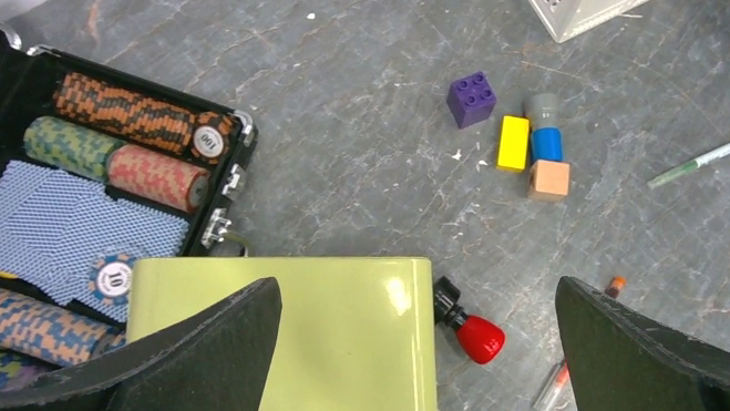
fingertips → the purple brick near column 470, row 101: 31.1 centimetres
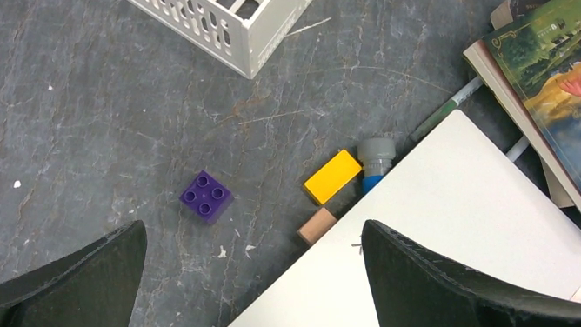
fingertips → the yellow brick near column 343, row 167: 20.6 centimetres
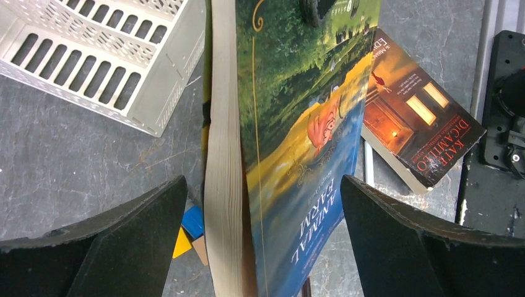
fingertips → the yellow block near column 182, row 245: 21.3 centimetres
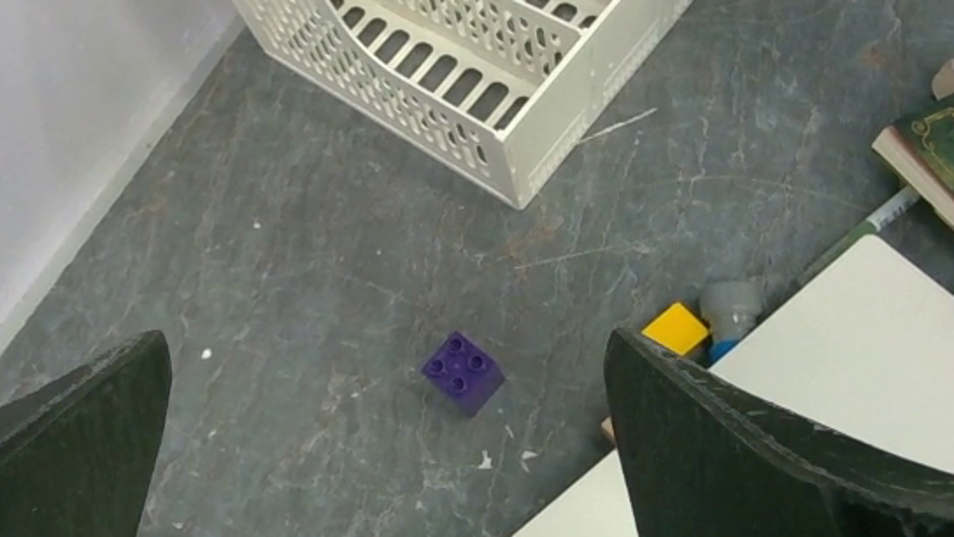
fingertips → the yellow brick near column 686, row 329: 32.7 centimetres
